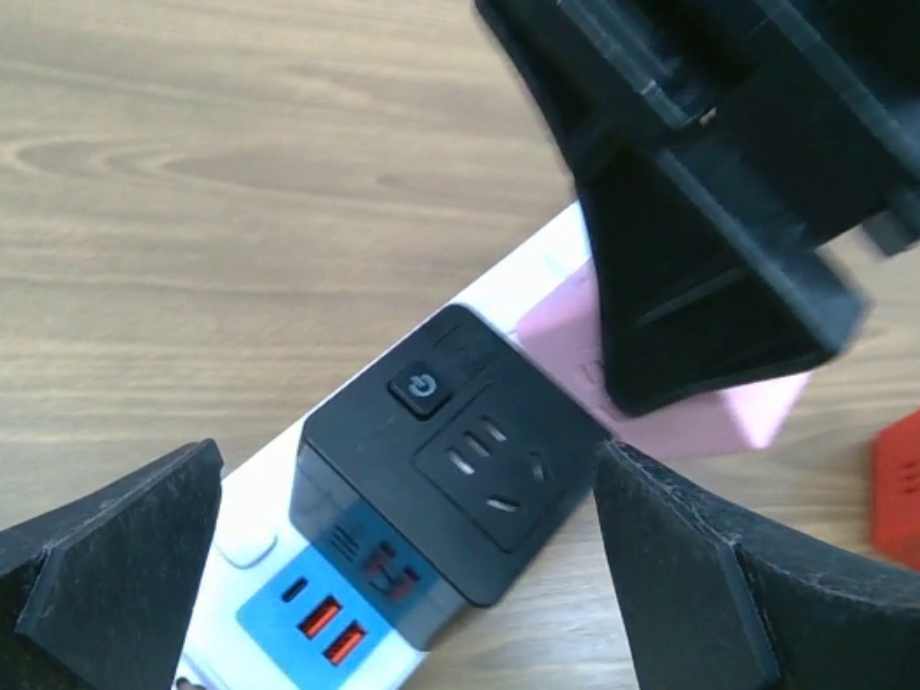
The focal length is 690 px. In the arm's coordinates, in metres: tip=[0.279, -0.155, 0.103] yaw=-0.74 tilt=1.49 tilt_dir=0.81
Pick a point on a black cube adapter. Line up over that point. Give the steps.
Black cube adapter: pixel (442, 467)
Spot straight below the gripper: (400, 471)
Gap right in the image: about 0.009 m
Gap up in the image: about 0.002 m
Image right, in the arm's axes = (cos(yaw), sin(yaw)) = (cos(-0.74), sin(-0.74)) = (0.738, -0.674)
Image up, in the arm's axes = (-sin(yaw), cos(yaw)) = (0.674, 0.738)
Move = gap right * image right + gap up * image up = 0.009 * (0.738, -0.674) + 0.002 * (0.674, 0.738) = (0.008, -0.005) m
New position = tip + move = (0.279, -0.155) + (0.008, -0.005) = (0.287, -0.160) m
Length of the move = sqrt(0.008^2 + (-0.005)^2) = 0.009 m
Lined up already (within 0.02 m)? 0.009 < 0.02, so yes
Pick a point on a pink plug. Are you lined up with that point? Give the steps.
Pink plug: pixel (734, 420)
Spot straight below the gripper: (400, 471)
Gap right in the image: about 0.088 m
Gap up in the image: about 0.021 m
Image right, in the arm's axes = (cos(yaw), sin(yaw)) = (cos(-0.74), sin(-0.74)) = (0.738, -0.674)
Image up, in the arm's axes = (-sin(yaw), cos(yaw)) = (0.674, 0.738)
Move = gap right * image right + gap up * image up = 0.088 * (0.738, -0.674) + 0.021 * (0.674, 0.738) = (0.079, -0.044) m
New position = tip + move = (0.279, -0.155) + (0.079, -0.044) = (0.358, -0.199) m
Length of the move = sqrt(0.079^2 + (-0.044)^2) = 0.090 m
Lined up (within 0.02 m)? 0.090 >= 0.02, so no
